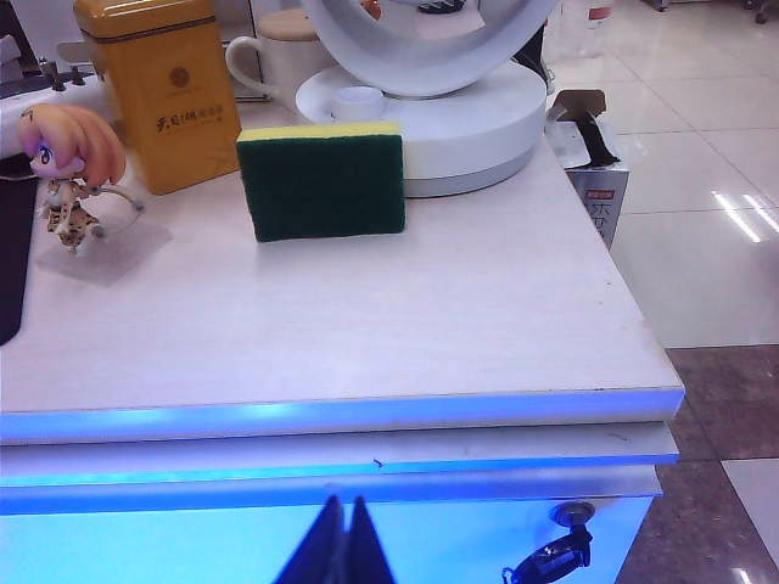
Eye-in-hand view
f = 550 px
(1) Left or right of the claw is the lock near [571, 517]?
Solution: right
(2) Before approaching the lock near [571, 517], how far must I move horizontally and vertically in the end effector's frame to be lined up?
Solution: right by 9.9 centimetres / down by 17.5 centimetres
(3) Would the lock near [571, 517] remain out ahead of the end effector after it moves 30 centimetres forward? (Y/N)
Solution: N
